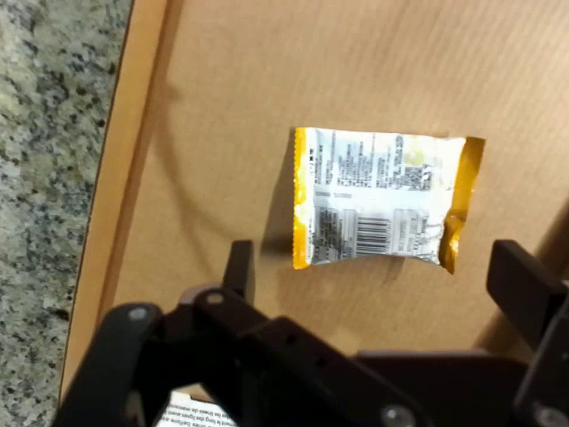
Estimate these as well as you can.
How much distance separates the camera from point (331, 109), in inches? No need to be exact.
Around 10 in
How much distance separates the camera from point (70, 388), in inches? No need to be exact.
Around 3 in
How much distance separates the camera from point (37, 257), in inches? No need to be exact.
Around 12 in
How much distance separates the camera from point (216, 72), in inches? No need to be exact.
Around 10 in
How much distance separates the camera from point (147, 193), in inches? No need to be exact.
Around 11 in
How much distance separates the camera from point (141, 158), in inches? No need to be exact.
Around 11 in
